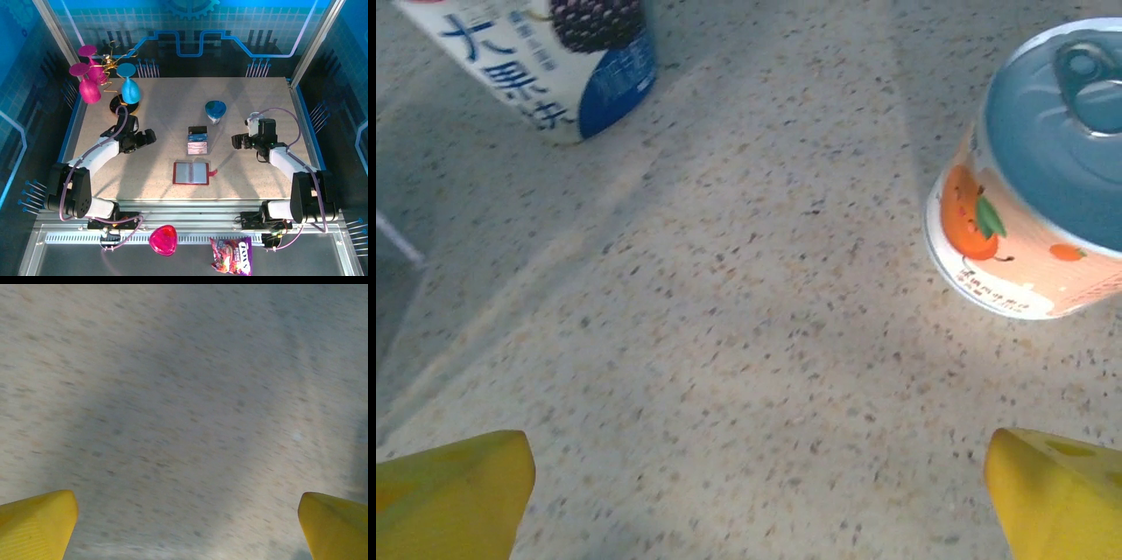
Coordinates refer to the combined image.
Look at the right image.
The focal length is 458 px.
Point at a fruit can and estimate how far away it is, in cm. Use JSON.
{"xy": [1041, 198], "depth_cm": 11.7}
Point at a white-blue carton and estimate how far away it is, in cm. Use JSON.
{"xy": [551, 58], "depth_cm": 16.0}
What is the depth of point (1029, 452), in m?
0.079
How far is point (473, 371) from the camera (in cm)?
17.7
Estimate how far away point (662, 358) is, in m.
0.173
